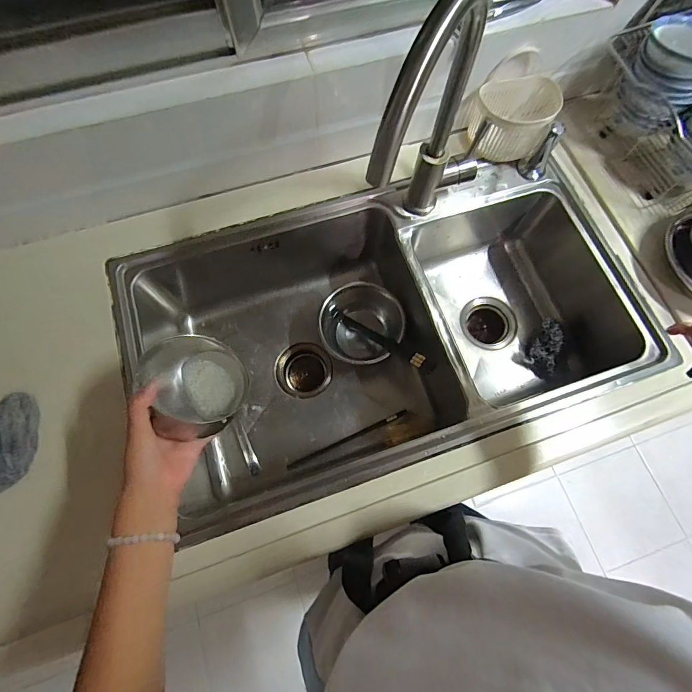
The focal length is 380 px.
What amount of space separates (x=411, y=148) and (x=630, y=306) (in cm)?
43.6

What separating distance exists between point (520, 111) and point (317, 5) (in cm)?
38.5

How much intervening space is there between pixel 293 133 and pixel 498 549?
610mm

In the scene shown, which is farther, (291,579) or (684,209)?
(291,579)

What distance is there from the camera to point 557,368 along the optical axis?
0.704 meters

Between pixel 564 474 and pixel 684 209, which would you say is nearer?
pixel 684 209

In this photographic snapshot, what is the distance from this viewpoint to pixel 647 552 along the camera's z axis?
1.250m

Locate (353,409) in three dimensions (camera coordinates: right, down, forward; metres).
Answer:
(0.016, 0.117, 0.725)

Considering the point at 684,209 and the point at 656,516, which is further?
the point at 656,516

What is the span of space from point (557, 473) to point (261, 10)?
1.494 m

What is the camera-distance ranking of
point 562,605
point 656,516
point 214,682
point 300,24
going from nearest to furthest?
point 562,605, point 300,24, point 214,682, point 656,516

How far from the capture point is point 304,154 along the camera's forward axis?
24.46 inches

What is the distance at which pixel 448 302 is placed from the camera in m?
0.787

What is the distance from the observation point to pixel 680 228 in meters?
0.580

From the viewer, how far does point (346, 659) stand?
0.902ft

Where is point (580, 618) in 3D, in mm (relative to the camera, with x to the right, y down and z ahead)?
(128, 148, 213)

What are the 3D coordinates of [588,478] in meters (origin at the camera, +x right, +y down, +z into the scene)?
(0.848, 0.461, 1.343)

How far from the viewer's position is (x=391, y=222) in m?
0.634

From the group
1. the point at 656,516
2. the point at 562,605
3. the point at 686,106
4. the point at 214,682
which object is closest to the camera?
the point at 562,605

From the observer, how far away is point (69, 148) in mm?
540

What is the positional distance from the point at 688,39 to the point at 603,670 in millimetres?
782

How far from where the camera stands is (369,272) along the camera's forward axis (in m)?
0.789

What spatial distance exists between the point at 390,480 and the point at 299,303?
0.410 metres
